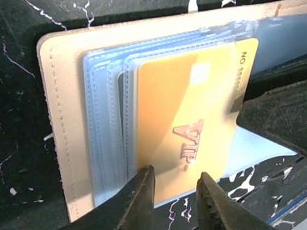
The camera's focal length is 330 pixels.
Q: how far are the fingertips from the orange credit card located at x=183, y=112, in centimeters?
About 3.1 cm straight-line.
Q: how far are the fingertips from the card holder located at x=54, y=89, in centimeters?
About 6.6 cm straight-line.
